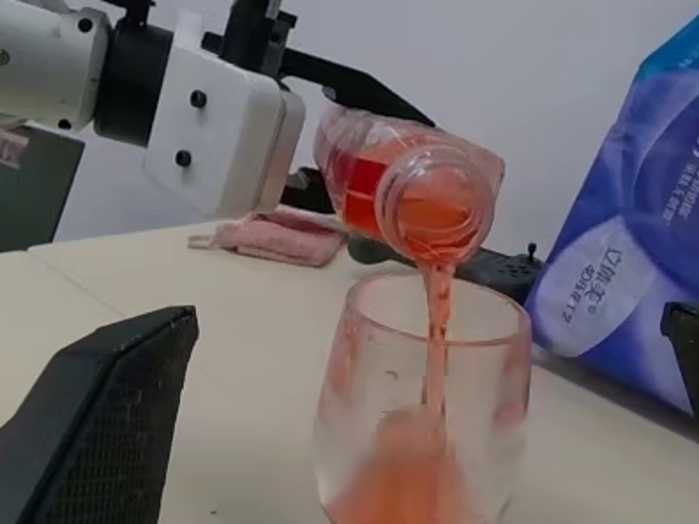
### How far away from the viewer does pixel column 180, row 131 sit? Reply in plain English.
It's roughly 0.242 metres from the lens.

### How far away from the viewer does pixel column 627, row 351 sit? Reply in plain English.
It's roughly 0.519 metres from the lens.

### How far away from the viewer does pixel column 680, row 142 sit? Reply in plain English.
It's roughly 0.551 metres from the lens.

### How far away from the viewer does pixel column 157, row 29 sit? Reply in plain English.
It's roughly 0.280 metres from the lens.

### How far away from the viewer does pixel column 505, row 369 sit? Reply in plain English.
It's roughly 0.216 metres from the lens.

### How far away from the viewer does pixel column 412, row 202 sit? Reply in plain English.
It's roughly 0.239 metres from the lens.

### How far into the scene is pixel column 643, row 351, counting from the camera? Reply in plain English.
Looks like 0.513 metres.

